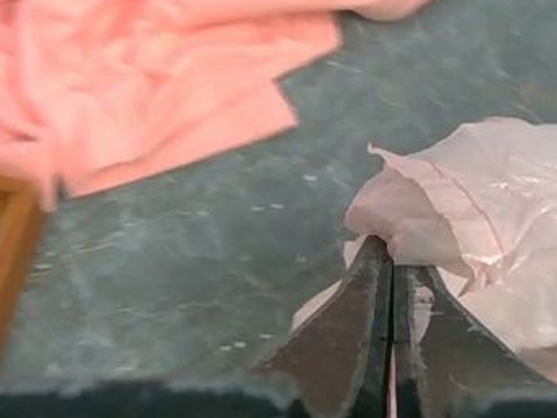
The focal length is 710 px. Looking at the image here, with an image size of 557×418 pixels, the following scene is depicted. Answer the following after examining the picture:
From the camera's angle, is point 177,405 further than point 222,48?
No

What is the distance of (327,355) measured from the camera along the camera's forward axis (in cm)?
8.7

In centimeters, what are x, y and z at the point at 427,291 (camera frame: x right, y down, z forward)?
(2.3, 1.3, 10.8)

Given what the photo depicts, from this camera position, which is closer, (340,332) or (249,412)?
(249,412)

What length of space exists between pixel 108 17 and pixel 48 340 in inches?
6.55

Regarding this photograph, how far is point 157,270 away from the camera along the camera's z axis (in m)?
0.375

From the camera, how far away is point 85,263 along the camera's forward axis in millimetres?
369

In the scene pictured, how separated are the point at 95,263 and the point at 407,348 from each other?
0.300 meters

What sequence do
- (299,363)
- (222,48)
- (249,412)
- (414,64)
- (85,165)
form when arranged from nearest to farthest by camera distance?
(249,412) → (299,363) → (85,165) → (222,48) → (414,64)

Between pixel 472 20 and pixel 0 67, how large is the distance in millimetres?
290

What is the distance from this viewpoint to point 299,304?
0.381 m

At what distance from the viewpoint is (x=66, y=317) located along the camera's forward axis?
0.360m

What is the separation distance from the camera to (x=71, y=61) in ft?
1.236

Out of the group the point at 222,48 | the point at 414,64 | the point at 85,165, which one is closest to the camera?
the point at 85,165

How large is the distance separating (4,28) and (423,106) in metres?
0.236

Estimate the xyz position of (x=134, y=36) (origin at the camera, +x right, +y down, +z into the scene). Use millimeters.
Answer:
(-75, -93, 394)

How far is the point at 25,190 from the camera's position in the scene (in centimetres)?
32.6

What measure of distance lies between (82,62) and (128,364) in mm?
153

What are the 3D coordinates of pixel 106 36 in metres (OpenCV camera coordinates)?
(-0.088, -0.091, 0.388)

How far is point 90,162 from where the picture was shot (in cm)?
36.4

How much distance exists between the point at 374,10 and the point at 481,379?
0.382 meters

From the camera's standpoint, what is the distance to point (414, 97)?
0.437 meters
